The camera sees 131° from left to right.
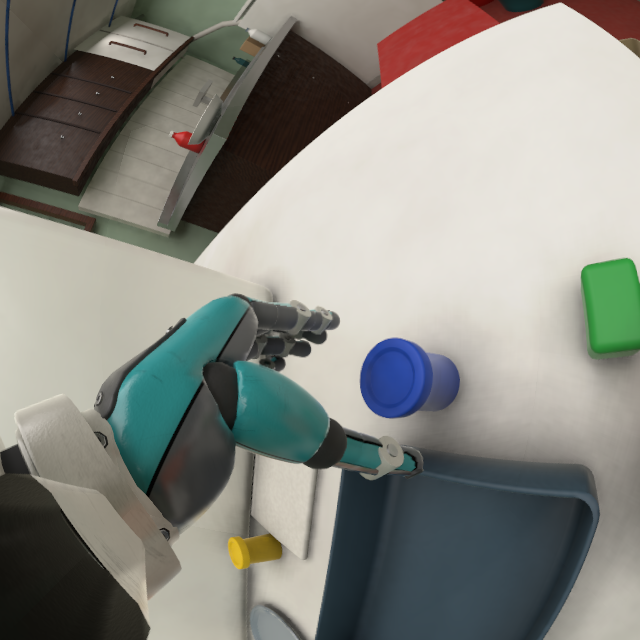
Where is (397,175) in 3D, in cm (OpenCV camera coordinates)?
(7.2, -13.3, 22.8)

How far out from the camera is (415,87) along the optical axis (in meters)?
0.23

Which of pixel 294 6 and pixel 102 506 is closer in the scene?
pixel 102 506

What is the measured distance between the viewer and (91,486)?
0.95 inches

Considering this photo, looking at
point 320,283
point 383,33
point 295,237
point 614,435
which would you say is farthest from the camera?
point 383,33

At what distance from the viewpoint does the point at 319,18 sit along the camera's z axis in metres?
1.23

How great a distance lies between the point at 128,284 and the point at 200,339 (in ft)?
0.79

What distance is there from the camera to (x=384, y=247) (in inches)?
8.80

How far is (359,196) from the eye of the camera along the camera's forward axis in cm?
26.5

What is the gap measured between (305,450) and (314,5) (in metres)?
2.58

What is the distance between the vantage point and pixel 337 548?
12.8cm

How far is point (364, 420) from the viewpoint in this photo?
19.9 centimetres

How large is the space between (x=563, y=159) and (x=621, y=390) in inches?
5.54

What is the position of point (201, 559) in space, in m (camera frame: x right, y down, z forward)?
(-0.142, 0.286, 0.226)

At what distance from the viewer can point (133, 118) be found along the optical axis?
59.64 inches

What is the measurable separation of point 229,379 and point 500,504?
0.497ft

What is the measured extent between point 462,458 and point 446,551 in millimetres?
67

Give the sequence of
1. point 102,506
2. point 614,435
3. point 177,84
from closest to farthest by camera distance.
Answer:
point 102,506
point 614,435
point 177,84

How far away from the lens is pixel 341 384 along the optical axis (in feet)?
0.74

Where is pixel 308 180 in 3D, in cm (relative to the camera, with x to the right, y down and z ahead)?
(-1.6, -20.0, 36.6)

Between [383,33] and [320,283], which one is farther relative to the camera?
[383,33]

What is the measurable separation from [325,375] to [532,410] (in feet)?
0.56

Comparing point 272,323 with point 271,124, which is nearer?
point 272,323
